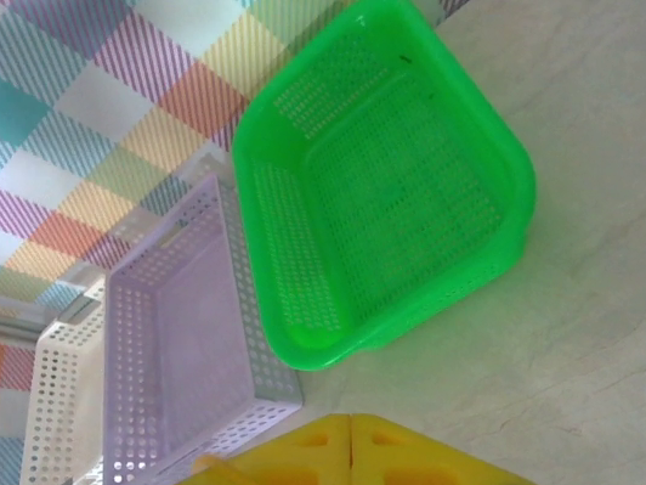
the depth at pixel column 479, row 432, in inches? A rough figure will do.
About 15 inches
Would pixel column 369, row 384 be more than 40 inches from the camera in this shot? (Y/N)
N
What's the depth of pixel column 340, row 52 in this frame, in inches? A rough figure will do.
About 22 inches
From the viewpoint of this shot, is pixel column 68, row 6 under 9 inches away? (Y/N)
N
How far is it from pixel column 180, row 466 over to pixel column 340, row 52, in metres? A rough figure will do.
About 0.50 metres
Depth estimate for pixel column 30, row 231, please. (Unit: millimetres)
About 779 millimetres
